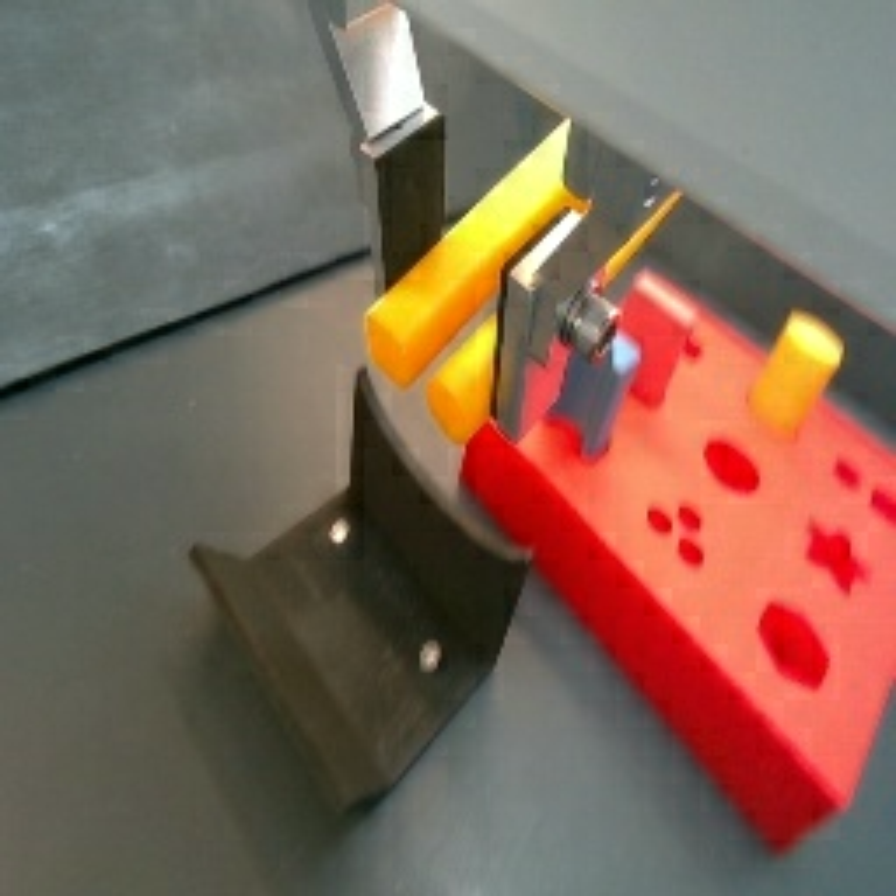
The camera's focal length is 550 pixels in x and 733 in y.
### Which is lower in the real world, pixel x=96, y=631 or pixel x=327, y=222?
Pixel x=96, y=631.

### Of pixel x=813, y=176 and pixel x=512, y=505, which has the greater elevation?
Pixel x=813, y=176.

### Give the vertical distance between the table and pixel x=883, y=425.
0 centimeters.

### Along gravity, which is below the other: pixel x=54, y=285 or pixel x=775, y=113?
Pixel x=54, y=285.

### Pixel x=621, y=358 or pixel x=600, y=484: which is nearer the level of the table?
Pixel x=600, y=484.

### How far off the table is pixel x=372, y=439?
5 centimeters.

